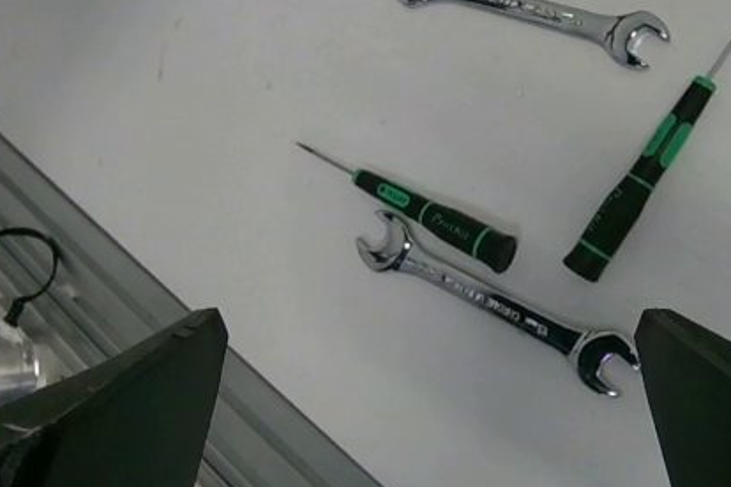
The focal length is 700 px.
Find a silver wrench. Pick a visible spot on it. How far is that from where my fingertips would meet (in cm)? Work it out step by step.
Where the fingertips would meet: at (428, 325), depth ~ 14.9 cm
Silver wrench: at (588, 348), depth ~ 30.6 cm
Ahead = object depth - fingertip depth = 30.6 - 14.9 = 15.7 cm
Right of the fingertips ~ 6.9 cm
Down from the fingertips ~ 3.5 cm
Distance = sqrt(ahead**2 + right**2 + down**2) = sqrt(15.7**2 + 6.9**2 + 3.5**2) = 17.5 cm
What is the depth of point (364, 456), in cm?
36.3
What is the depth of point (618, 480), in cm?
30.0
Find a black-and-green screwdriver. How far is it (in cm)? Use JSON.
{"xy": [618, 210], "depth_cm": 29.7}
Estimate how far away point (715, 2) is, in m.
0.293
